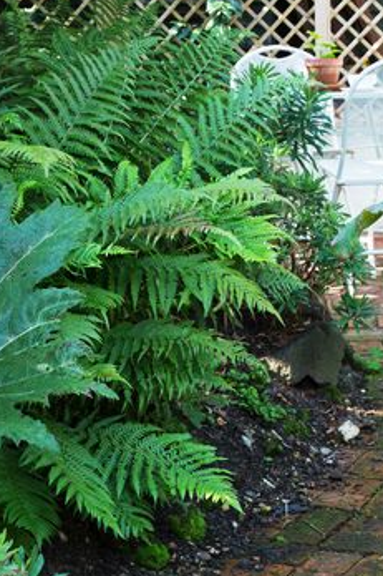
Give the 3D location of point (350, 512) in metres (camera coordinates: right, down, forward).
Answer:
(0.41, 0.58, 3.72)

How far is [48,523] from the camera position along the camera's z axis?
9.64ft

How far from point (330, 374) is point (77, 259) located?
5.82ft

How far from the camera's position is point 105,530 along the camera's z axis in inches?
127

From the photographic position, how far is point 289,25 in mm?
8914

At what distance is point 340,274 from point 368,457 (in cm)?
75

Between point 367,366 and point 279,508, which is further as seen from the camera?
point 367,366

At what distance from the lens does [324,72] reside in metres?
8.34

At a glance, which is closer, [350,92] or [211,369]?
[211,369]

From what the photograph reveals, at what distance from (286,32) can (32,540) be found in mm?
7427

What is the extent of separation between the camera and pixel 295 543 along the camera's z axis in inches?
138

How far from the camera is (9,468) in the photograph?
3.03 m

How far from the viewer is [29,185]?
10.2 feet

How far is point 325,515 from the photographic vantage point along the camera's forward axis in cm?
370

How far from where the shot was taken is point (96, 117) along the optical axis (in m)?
3.47

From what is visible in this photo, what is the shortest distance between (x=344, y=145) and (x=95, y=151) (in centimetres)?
311

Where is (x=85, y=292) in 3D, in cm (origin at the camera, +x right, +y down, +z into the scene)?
(-23, 1, 312)

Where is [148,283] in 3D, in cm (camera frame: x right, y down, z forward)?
(-10, -1, 327)

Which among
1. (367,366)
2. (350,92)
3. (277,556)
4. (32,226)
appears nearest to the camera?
(32,226)

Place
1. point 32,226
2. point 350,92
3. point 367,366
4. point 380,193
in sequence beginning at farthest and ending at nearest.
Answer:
point 380,193, point 350,92, point 367,366, point 32,226

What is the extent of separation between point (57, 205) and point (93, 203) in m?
0.30

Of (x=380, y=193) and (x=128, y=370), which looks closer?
(x=128, y=370)

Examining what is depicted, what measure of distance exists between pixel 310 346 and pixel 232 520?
3.30 feet
